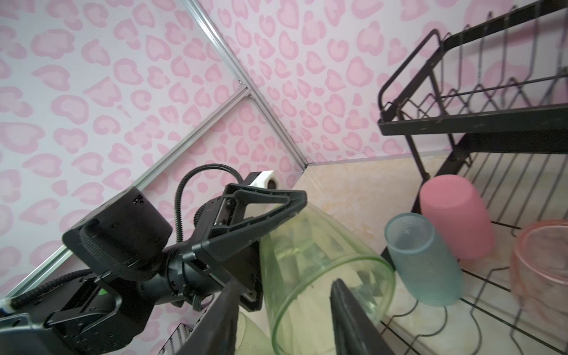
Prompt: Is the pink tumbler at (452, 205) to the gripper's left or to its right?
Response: right

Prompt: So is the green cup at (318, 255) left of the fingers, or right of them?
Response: right

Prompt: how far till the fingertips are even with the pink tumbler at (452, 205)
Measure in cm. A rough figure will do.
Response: 15 cm

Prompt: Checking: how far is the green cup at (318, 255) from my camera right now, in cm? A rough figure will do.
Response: 11 cm

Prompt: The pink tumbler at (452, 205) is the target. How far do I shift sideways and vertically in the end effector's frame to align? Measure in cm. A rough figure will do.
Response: right: 22 cm; down: 6 cm

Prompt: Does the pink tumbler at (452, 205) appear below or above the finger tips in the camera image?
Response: above

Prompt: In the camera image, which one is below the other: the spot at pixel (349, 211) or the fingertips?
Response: the fingertips

